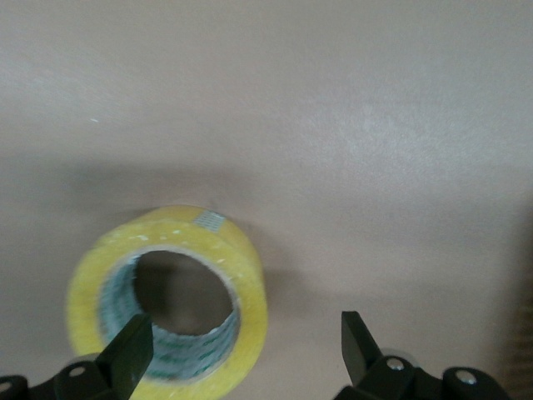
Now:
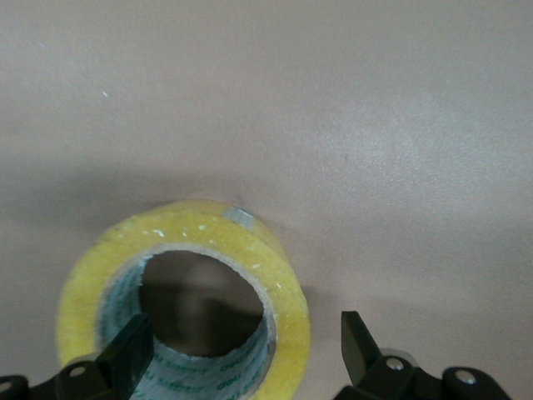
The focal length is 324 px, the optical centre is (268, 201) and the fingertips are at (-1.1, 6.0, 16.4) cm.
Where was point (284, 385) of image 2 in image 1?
[248, 352]
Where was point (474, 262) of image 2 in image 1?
[414, 247]
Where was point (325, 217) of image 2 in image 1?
[285, 215]
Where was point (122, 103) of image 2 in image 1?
[108, 127]
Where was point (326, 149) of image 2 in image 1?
[283, 159]
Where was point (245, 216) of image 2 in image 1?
[216, 219]
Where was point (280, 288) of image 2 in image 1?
[241, 277]
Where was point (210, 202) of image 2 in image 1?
[186, 209]
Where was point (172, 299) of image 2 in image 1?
[162, 280]
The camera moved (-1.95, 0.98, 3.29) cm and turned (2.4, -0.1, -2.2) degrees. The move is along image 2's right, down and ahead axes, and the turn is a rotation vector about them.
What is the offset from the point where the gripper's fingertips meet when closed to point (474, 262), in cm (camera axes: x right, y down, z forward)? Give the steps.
In image 1: (414, 247)
Lens distortion: small
With the camera's turn undone = (414, 247) rotated by (-2.4, 0.1, 2.2) degrees = (414, 267)
Shift in x = 414 − 474 = -60 px
Pixels from centre = 414 − 268 = 146 px
Depth = (focal length × move right − pixels from centre × move ahead) / shift = (324 × (-1.95) − 146 × 3.29) / (-60) = (-631.8 − 480.34) / (-60) = -1112.14 / (-60) = 18.5 cm
Right of the camera ≈ 11.9 cm
Down from the camera ≈ 3.6 cm
From the fingertips = (right, down, depth) − fingertips = (11.9, 3.6, 18.5) − (-1.1, 6.0, 16.4) = (13.0, -2.4, 2.1) cm
Between the fingers? no
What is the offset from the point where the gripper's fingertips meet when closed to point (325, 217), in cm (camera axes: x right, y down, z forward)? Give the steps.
In image 1: (285, 215)
Lens distortion: small
With the camera's turn undone = (285, 215) rotated by (-2.4, 0.1, 2.2) degrees = (285, 229)
Shift in x = 285 − 325 = -40 px
Pixels from centre = 285 − 268 = 17 px
Depth = (focal length × move right − pixels from centre × move ahead) / shift = (324 × (-1.95) − 17 × 3.29) / (-40) = (-631.8 − 55.93) / (-40) = -687.73 / (-40) = 17.2 cm
Right of the camera = (x − centre x) × depth / focal length = (325 − 268) × 17.2 / 324 = 3.0 cm
Down from the camera = (y − centre y) × depth / focal length = (217 − 201) × 17.2 / 324 = 0.8 cm
From the fingertips = (right, down, depth) − fingertips = (3.0, 0.8, 17.2) − (-1.1, 6.0, 16.4) = (4.1, -5.2, 0.8) cm
Between the fingers? no
